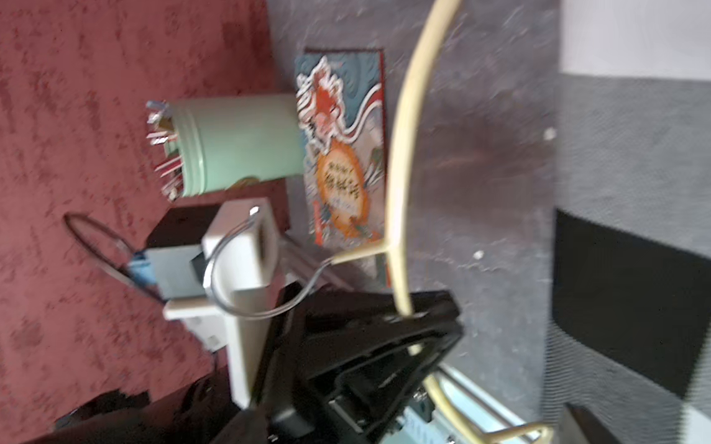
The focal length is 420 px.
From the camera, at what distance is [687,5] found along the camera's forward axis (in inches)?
6.20

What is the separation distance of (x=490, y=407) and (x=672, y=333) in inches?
7.53

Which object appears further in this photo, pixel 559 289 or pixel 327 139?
pixel 327 139

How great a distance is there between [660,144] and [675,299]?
7.4cm

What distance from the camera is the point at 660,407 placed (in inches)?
8.66

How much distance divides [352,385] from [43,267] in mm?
555

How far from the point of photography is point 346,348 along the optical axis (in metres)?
0.208

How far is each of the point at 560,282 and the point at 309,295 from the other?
0.499ft

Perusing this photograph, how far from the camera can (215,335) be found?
0.213 meters

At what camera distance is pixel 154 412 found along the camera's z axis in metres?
0.249

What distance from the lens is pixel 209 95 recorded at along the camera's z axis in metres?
0.645

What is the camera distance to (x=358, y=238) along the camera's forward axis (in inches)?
19.40

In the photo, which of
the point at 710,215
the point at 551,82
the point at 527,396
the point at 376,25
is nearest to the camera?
the point at 710,215

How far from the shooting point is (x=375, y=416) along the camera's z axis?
0.739 feet

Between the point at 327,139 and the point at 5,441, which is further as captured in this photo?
the point at 5,441

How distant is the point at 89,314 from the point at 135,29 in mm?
372

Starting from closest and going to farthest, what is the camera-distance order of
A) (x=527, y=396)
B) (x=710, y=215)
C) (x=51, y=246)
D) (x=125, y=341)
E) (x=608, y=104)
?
1. (x=710, y=215)
2. (x=608, y=104)
3. (x=527, y=396)
4. (x=51, y=246)
5. (x=125, y=341)

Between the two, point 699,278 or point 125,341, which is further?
point 125,341

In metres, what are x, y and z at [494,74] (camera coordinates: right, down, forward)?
(0.098, -0.097, 0.278)

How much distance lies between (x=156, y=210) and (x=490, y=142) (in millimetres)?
524

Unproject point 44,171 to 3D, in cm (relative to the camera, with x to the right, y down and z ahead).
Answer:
(-38.4, -6.2, 57.5)

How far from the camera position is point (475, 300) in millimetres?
348

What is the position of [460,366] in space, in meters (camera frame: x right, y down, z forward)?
(0.099, 0.123, 0.386)
